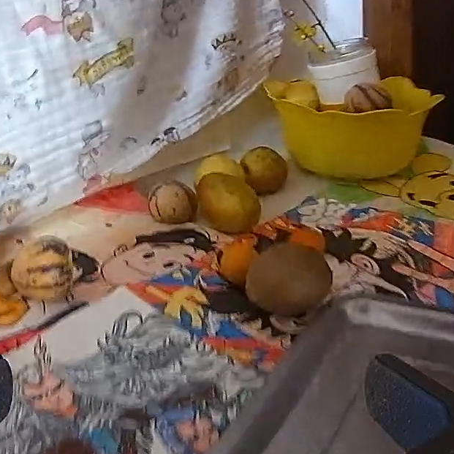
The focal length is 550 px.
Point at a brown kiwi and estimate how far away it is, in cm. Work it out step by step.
Location: (287, 278)
Edges: (249, 301), (326, 259)
Size in pixels = √((326 - 249)² + (301 - 259)²) = 88 px
Actual size ≈ 6.4 cm
Distance = focal length · actual size / size in pixels = 550 · 6.4 / 88 = 40.0 cm
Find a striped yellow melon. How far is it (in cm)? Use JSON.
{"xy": [42, 268], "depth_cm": 41.1}
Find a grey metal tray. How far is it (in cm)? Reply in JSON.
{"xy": [343, 401], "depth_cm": 31.0}
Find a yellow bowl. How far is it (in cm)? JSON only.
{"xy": [349, 135], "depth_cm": 56.5}
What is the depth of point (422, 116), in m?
0.566
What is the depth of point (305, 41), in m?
0.667
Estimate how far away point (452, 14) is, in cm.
75.6
